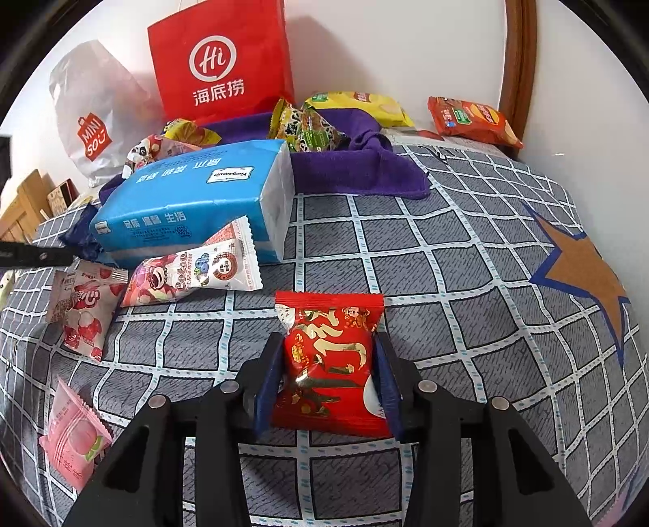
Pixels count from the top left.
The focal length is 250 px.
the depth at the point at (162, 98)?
about 27.7 cm

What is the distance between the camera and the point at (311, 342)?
about 9.9 cm

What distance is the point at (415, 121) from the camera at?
about 40.8 cm

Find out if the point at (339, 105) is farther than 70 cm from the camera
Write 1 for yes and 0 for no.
0

